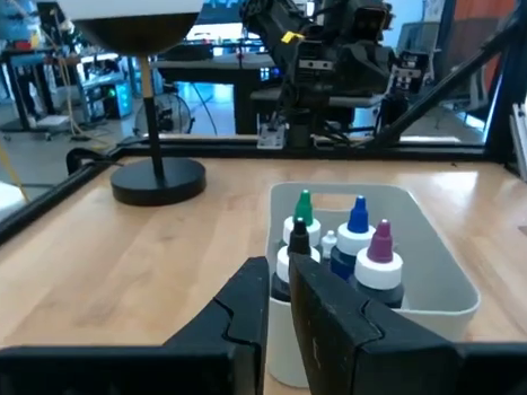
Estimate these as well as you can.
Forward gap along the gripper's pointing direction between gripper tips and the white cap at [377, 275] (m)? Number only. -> 0.100
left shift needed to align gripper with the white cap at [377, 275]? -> No
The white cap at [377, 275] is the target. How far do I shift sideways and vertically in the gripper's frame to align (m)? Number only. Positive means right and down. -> (0.074, 0.065)
